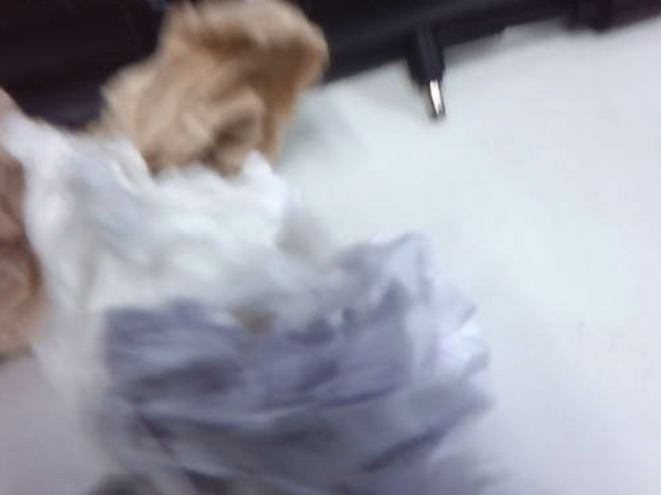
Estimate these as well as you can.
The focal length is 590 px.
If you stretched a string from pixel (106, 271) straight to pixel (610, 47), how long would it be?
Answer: 0.187 m
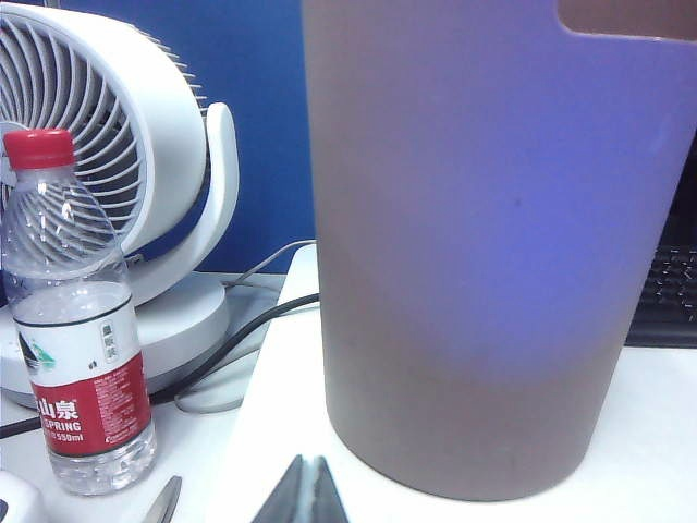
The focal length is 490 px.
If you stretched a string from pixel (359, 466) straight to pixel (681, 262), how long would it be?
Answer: 0.394 m
